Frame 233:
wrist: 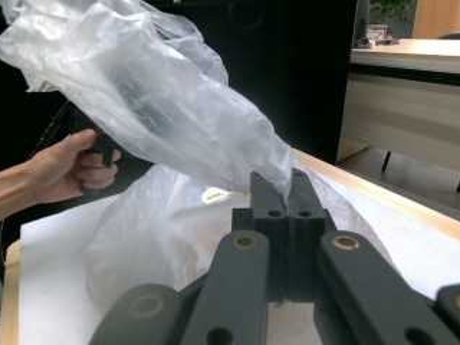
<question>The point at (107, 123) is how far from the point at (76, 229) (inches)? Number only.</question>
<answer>18.0</answer>
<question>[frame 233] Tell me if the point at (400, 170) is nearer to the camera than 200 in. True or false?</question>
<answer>True.</answer>
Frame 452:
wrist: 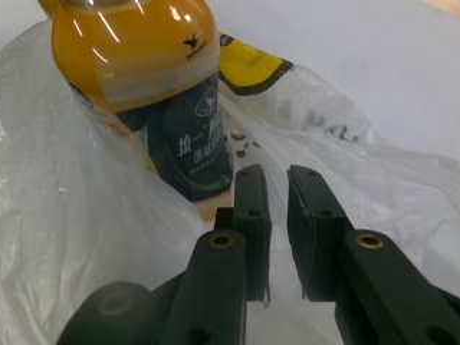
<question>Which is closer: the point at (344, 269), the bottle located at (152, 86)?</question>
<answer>point at (344, 269)</answer>
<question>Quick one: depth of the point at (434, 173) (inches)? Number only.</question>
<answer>8.1</answer>
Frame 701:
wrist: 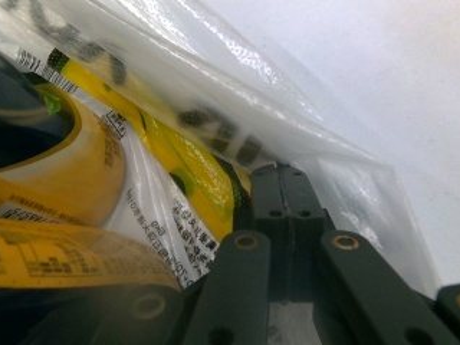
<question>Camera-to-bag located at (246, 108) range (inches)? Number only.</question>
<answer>4.2</answer>
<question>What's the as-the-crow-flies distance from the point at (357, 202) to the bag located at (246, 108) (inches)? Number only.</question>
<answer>1.9</answer>
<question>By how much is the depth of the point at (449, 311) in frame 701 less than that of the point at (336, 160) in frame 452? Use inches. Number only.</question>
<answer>6.4</answer>
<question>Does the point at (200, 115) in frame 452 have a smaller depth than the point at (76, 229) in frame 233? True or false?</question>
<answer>True.</answer>
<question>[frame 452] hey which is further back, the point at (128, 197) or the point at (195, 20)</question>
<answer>point at (128, 197)</answer>
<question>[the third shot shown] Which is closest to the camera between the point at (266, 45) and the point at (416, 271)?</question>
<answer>point at (416, 271)</answer>
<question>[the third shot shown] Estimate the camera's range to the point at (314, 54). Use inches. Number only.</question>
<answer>5.3</answer>
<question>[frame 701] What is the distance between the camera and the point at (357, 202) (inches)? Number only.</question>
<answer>3.6</answer>
